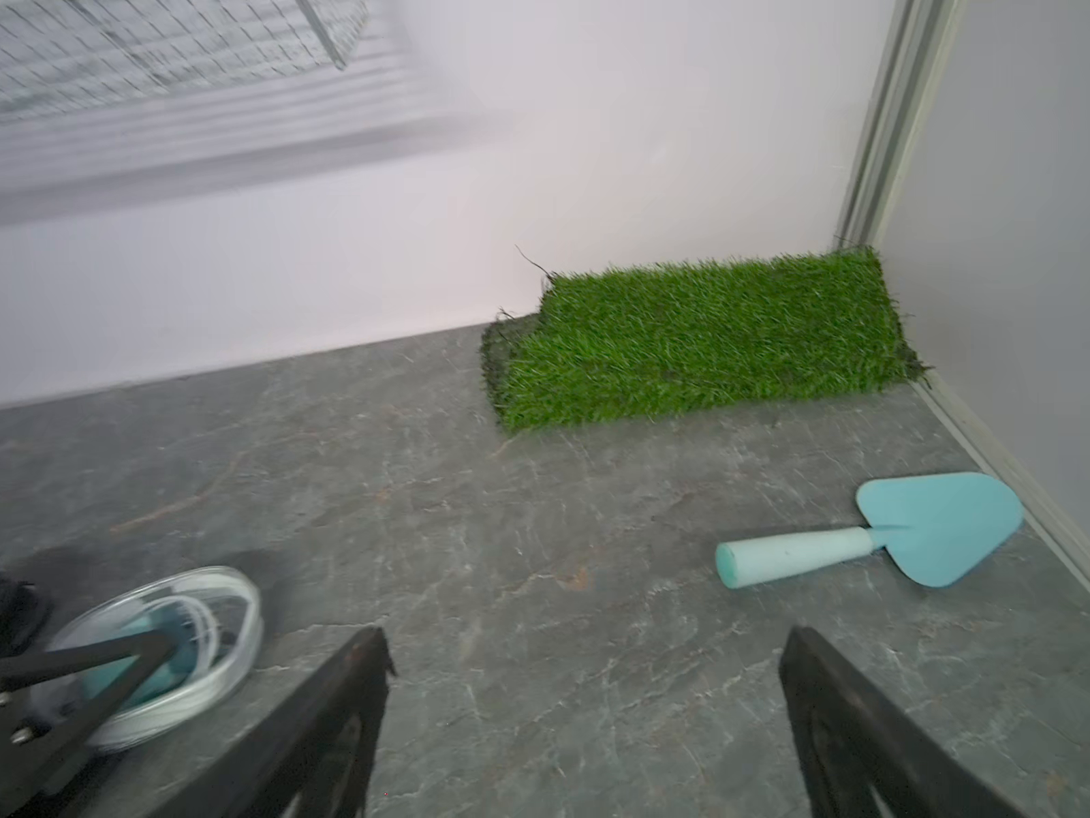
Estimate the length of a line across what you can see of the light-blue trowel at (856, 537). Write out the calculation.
Actual size ≈ 19.4 cm
Opposite edges: (717, 549), (1020, 523)
Size in pixels = √((1020 − 717)² + (549 − 523)²) = 304 px
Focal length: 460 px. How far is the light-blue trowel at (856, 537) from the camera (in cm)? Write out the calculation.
Depth = focal length × actual size / size in pixels = 460 × 19.4 / 304 = 29.4 cm
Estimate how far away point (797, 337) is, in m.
0.404
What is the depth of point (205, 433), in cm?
45.9
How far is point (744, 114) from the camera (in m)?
0.428
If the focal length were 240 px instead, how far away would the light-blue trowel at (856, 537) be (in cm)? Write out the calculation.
Depth = focal length × actual size / size in pixels = 240 × 19.4 / 304 = 15.3 cm
